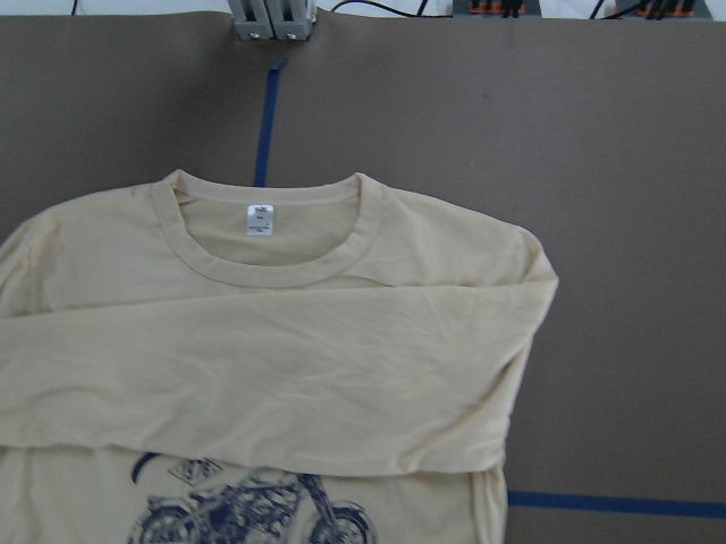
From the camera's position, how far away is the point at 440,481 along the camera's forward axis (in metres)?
0.38

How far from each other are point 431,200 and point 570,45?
189mm

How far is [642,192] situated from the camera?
0.42 meters

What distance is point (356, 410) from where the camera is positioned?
15.40 inches

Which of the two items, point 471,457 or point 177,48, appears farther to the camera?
point 177,48

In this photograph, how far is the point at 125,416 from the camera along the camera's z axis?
0.40 meters

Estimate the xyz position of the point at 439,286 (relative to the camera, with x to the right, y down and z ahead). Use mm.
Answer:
(59, 12, 411)

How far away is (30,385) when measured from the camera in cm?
40.8

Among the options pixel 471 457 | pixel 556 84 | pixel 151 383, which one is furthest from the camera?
pixel 556 84

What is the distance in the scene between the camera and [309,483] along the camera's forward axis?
380 mm

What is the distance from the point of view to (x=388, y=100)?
454 millimetres

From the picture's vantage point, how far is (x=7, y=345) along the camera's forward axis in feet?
1.37

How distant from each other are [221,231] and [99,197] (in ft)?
0.36

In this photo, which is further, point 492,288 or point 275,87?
point 275,87

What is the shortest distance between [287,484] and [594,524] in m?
0.22

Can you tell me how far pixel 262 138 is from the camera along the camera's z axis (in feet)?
1.48

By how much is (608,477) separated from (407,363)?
16.2 cm

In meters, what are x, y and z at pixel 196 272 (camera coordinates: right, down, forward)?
(-0.136, 0.002, 0.424)

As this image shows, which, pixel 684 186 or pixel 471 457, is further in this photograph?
pixel 684 186

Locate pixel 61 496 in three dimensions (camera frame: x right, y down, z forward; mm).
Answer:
(-224, 168, 386)

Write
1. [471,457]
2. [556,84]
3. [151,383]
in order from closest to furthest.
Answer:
[471,457]
[151,383]
[556,84]

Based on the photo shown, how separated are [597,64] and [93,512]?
539 mm

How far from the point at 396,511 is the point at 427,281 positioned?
17.0cm
